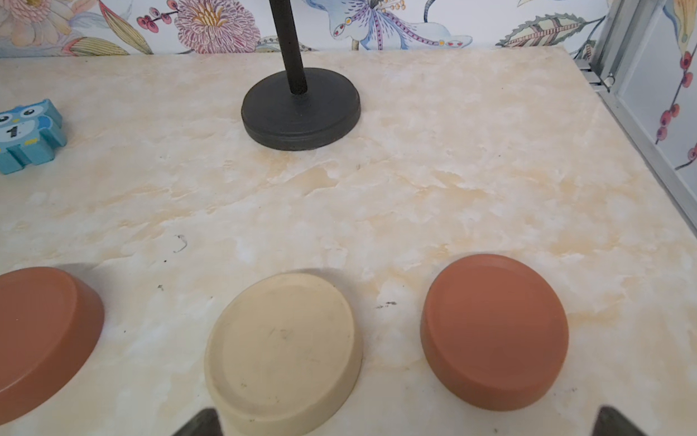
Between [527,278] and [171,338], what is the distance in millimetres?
216

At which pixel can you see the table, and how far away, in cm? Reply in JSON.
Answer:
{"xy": [404, 191], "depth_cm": 30.0}

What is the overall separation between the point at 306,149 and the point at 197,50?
0.752 ft

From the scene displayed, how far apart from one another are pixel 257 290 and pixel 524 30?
0.416m

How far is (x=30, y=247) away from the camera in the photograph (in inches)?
11.79

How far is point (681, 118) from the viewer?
341 millimetres

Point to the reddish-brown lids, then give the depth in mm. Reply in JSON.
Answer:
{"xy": [0, 345], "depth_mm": 230}

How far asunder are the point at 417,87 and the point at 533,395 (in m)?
0.308

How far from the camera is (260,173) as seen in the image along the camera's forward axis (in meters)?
0.329

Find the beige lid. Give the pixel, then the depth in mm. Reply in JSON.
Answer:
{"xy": [282, 354], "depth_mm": 206}

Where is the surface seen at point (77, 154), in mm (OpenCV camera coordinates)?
(-230, -51, 366)

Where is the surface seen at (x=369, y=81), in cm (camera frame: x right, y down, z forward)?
(2.5, -13.9, 41.1)

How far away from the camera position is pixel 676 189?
1.071 feet

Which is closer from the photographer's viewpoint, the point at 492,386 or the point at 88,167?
the point at 492,386

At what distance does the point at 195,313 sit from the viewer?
24.9cm

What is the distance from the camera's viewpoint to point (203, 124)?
15.00 inches

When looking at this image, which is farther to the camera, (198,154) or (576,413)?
(198,154)

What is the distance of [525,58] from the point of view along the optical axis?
1.393 ft

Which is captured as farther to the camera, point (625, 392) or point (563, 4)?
point (563, 4)

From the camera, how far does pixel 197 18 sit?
1.473ft
